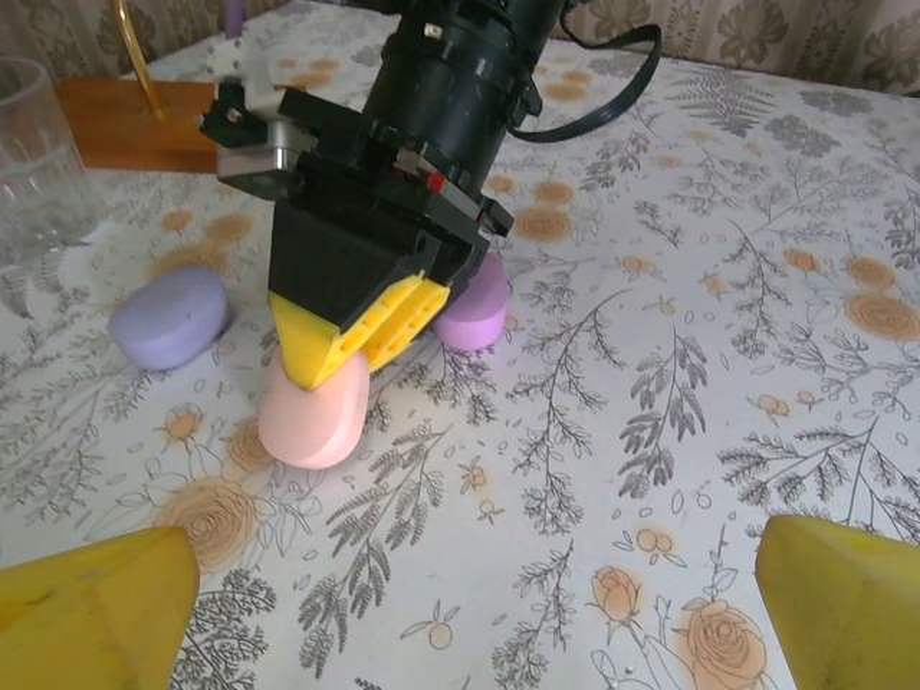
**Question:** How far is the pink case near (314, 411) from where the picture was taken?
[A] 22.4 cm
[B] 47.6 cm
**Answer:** [A] 22.4 cm

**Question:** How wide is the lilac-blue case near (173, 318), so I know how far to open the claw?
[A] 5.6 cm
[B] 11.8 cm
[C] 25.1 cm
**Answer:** [A] 5.6 cm

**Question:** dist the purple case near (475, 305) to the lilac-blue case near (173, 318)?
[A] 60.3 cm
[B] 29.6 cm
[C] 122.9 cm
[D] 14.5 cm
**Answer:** [D] 14.5 cm

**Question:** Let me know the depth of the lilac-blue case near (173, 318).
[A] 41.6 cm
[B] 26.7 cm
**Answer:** [B] 26.7 cm

